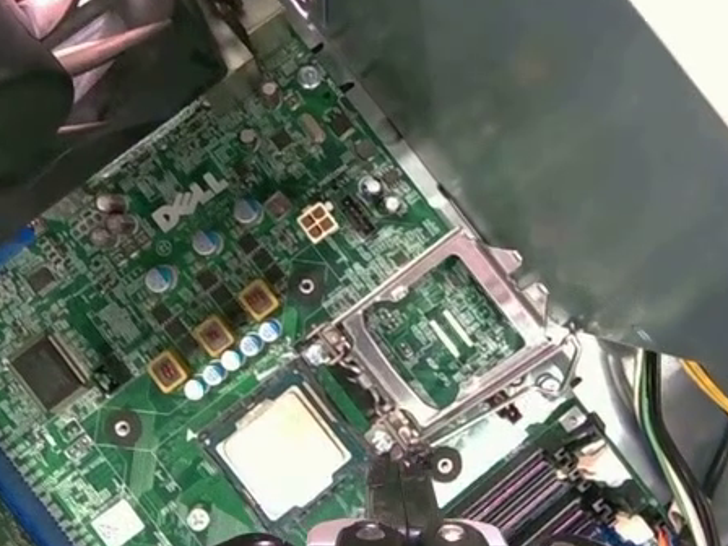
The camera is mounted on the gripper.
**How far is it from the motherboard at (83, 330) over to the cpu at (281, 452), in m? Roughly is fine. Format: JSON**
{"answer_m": 0.08}

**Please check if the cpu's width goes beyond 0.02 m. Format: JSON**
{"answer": true}

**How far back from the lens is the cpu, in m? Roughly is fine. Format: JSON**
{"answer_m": 0.21}

